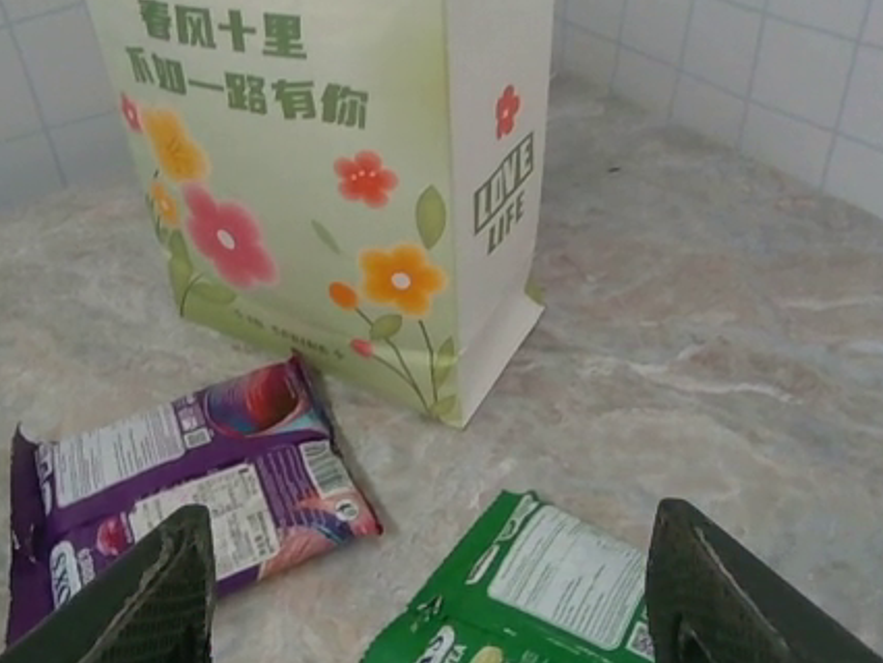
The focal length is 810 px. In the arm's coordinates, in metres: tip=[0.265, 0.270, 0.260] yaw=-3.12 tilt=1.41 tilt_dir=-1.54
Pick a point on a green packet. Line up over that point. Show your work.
Green packet: at (521, 643)
Where the gripper would land: below the image
Gap right in the image ≈ 0.022 m
Gap up in the image ≈ 0.113 m
Image right, in the arm's axes = (cos(yaw), sin(yaw)) = (cos(-3.12), sin(-3.12)) = (-1.000, -0.022)
Image up, in the arm's axes = (-sin(yaw), cos(yaw)) = (0.022, -1.000)
Move = gap right · image right + gap up · image up = 0.022 · (-1.000, -0.022) + 0.113 · (0.022, -1.000) = (-0.020, -0.113) m
Goal = tip + move = (0.265, 0.270) + (-0.020, -0.113) = (0.245, 0.157) m
Length of the move = √((-0.020)² + (-0.113)²) = 0.115 m
Lined up to begin with (within 0.02 m)? 0.115 ≥ 0.02, so no
